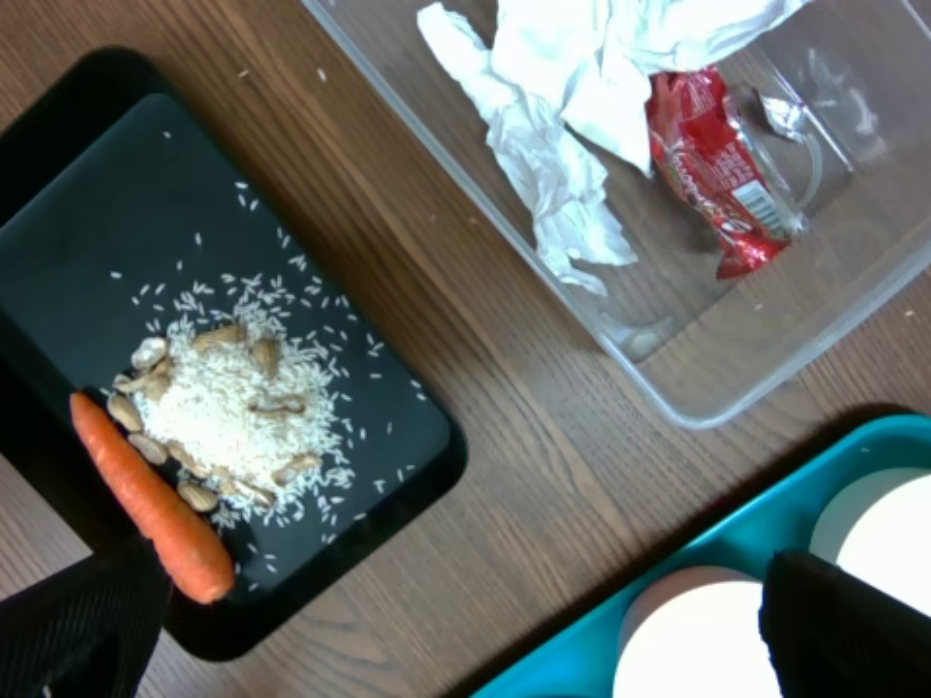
> Are your fingers closer to the red wrapper at 718,175 or the black tray at 37,214?
The red wrapper
> How far must the fingertips go to be at the napkin at 571,97 (millimeters)?
Approx. 255 millimetres
> How far ahead of the fingertips, along the approach axis, is the scraps at 231,406 (millimeters)?
Approx. 210 millimetres
> Relative to the TCP, is the scraps at 231,406 off to the right? Write 1 for yes and 0 for no.
0
> Camera view: the carrot at 150,493 left or right of the gripper?
Left
> From where this photo was taken, how far away is the carrot at 150,493 (millimeters)?
Approx. 330 millimetres
